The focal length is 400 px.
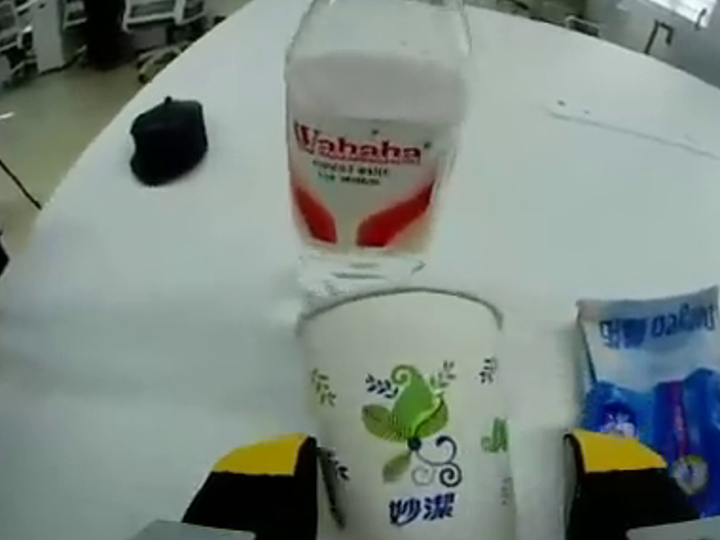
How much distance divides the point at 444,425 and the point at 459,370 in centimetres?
1.5

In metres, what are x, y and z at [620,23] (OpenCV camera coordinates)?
(2.005, -2.042, 2.292)

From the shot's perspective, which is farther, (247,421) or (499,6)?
(499,6)

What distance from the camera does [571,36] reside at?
710mm

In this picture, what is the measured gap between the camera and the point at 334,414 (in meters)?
0.10

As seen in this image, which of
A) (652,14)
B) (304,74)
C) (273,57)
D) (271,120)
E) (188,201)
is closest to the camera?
(304,74)

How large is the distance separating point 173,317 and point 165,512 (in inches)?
3.73

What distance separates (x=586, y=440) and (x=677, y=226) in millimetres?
286

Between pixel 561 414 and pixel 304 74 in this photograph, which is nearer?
pixel 304 74

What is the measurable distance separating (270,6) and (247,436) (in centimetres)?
75.6

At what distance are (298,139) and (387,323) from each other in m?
0.06

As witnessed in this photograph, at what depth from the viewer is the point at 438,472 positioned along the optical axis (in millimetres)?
87

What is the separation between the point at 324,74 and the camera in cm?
9.5

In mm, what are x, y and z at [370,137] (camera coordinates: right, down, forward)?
(2, -35, 102)

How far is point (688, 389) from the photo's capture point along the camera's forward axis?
0.393ft

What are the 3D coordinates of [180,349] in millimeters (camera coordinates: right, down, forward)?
(-87, 37, 176)

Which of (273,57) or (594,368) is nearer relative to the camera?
(594,368)

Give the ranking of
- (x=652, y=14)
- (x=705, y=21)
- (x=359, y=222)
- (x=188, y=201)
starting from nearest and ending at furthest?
(x=359, y=222) → (x=188, y=201) → (x=705, y=21) → (x=652, y=14)

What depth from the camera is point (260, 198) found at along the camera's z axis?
250mm

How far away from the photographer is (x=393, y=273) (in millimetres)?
145

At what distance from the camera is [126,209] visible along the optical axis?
0.786ft

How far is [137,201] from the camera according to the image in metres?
0.24

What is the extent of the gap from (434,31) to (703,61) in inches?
85.56
